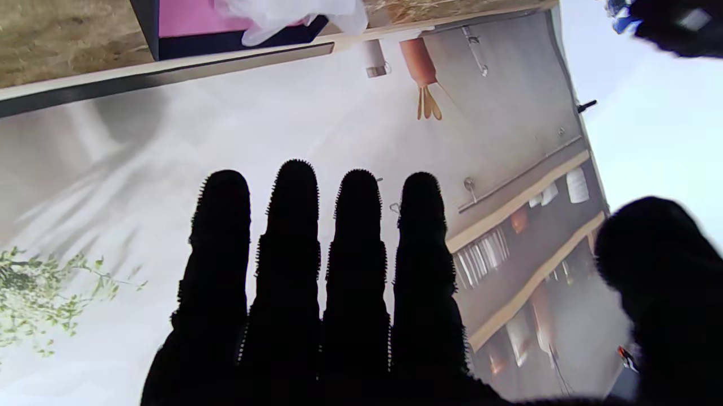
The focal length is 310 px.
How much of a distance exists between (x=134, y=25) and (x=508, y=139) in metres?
0.747

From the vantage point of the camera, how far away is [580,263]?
2.935 feet

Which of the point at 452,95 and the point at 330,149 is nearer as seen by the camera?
the point at 330,149

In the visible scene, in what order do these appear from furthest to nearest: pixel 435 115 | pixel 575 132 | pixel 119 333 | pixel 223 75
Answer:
pixel 575 132
pixel 435 115
pixel 223 75
pixel 119 333

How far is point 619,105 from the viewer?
2.970 feet

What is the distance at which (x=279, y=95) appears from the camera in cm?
51.1

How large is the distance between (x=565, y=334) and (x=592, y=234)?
309 mm

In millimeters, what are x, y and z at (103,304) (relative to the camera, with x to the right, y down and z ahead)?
(-331, 131, 382)

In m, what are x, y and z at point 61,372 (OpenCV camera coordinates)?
(-0.363, 0.206, 0.356)

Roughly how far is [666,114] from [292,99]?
3.283 feet

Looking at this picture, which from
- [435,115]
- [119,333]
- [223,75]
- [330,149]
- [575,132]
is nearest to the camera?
[119,333]

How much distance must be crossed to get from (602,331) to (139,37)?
4.113 feet

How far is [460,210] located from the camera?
67.1 cm

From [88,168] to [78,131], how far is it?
4.7 cm

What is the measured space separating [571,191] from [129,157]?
3.364 feet

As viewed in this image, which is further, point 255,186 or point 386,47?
point 386,47

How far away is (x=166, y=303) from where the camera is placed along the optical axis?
420 mm

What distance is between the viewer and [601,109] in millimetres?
930

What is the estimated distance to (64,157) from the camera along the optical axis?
36.2cm

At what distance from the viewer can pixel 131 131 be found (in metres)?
0.401

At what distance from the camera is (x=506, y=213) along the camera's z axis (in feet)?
2.421

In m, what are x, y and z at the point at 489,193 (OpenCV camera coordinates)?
(0.292, -0.023, 0.717)

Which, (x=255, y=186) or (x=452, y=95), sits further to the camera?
(x=452, y=95)
